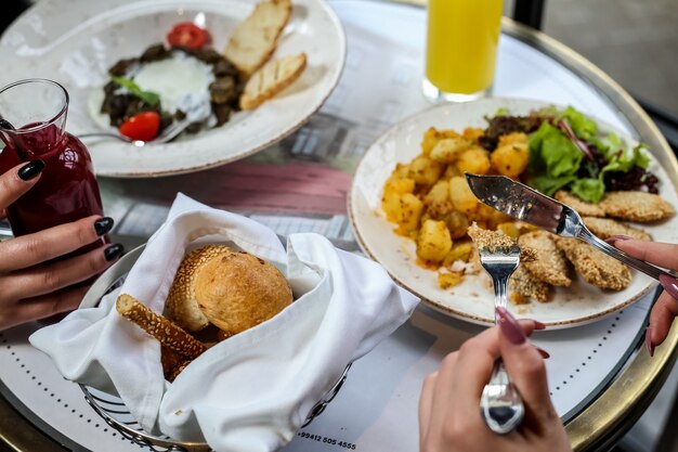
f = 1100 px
At what distance from the camera does the spot at pixel (630,185) appear (cm)?
=> Along the camera's viewing axis, the spot at pixel (630,185) is 93.4 cm out.
Looking from the camera, how much further away is the spot at pixel (430,90) than the spot at pixel (562,307) (cm)?
=> Measured from the camera, the spot at pixel (430,90) sits behind the spot at pixel (562,307) by 23.7 cm.
i need the depth for the toasted bread slice at (272,80)
Use cm.
=> The camera sees the toasted bread slice at (272,80) at a depth of 104.4 cm.
What's the distance from my viewpoint to the spot at pixel (290,152) (cm)?
=> In camera coordinates, the spot at pixel (290,152) has a depth of 104.0 cm.
I want to know how far the spot at pixel (630,185) is from the toasted bread slice at (272,80). Use cm.
=> The segment joining the spot at pixel (630,185) and the toasted bread slice at (272,80) has a length of 34.7 cm.
Distance between the spot at pixel (290,152) and the spot at pixel (430,90) please
Use cm.
=> The estimated distance from the spot at pixel (430,90) to the spot at pixel (290,152) is 15.8 cm.
